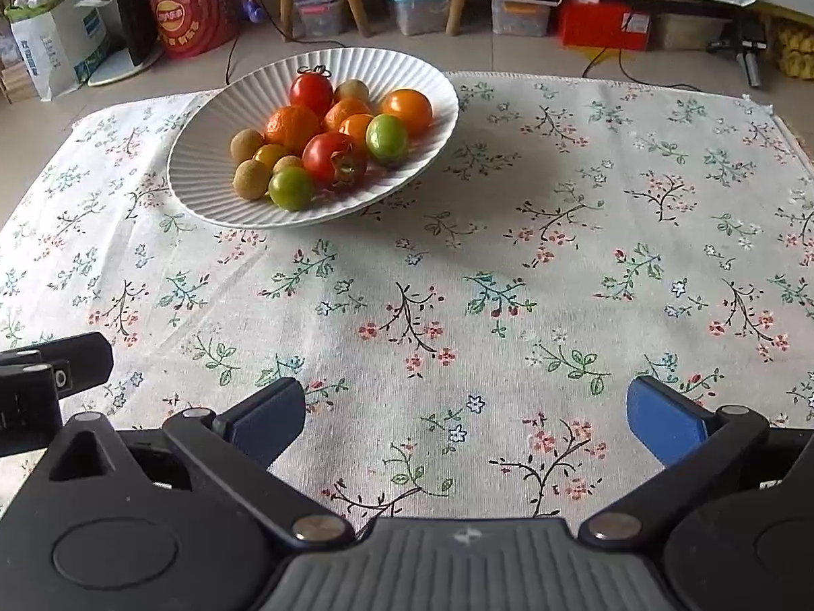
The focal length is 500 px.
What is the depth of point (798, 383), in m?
0.234
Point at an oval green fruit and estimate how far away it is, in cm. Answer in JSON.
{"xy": [386, 136], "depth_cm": 28.9}
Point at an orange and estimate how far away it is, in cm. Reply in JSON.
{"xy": [295, 124], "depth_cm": 32.2}
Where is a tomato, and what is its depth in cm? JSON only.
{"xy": [333, 157], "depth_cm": 27.7}
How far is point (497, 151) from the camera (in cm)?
36.7
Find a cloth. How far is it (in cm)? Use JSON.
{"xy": [591, 234], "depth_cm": 31.0}
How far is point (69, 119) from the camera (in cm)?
105.4
